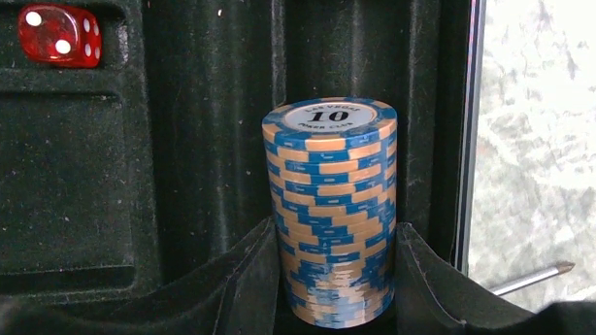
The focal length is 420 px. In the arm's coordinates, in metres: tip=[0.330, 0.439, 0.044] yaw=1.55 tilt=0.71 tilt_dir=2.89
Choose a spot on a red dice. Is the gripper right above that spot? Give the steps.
Red dice: at (59, 30)
Spot straight below the gripper: (337, 229)
Error right in the image ≈ -0.082 m
Error up in the image ≈ 0.066 m
Image right, in the arm's axes = (cos(yaw), sin(yaw)) = (cos(1.55), sin(1.55)) = (0.021, 1.000)
Image up, in the arm's axes = (-sin(yaw), cos(yaw)) = (-1.000, 0.021)
Move = error right × image right + error up × image up = -0.082 × (0.021, 1.000) + 0.066 × (-1.000, 0.021) = (-0.068, -0.081) m
Target = tip + move = (0.330, 0.439) + (-0.068, -0.081) = (0.262, 0.358) m
Distance to move = √((-0.068)² + (-0.081)²) = 0.106 m
Lined up (within 0.02 m)? 0.106 ≥ 0.02, so no
